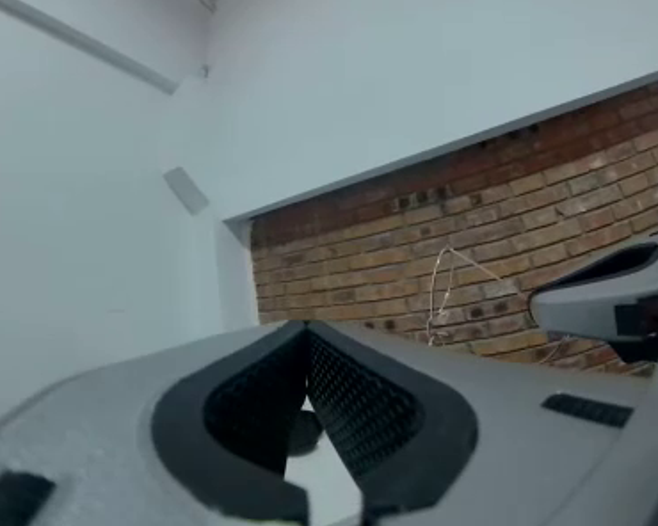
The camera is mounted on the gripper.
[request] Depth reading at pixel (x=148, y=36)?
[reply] around 32.9 inches
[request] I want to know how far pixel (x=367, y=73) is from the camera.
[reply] around 31.9 inches
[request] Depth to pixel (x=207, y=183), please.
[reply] around 42.1 inches
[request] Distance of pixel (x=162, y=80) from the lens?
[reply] around 37.7 inches
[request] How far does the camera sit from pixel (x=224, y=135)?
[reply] around 43.8 inches
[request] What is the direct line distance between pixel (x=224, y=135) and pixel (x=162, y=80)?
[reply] around 17.6 inches
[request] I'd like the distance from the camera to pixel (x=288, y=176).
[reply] around 37.9 inches
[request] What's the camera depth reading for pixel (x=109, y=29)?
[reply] around 25.5 inches
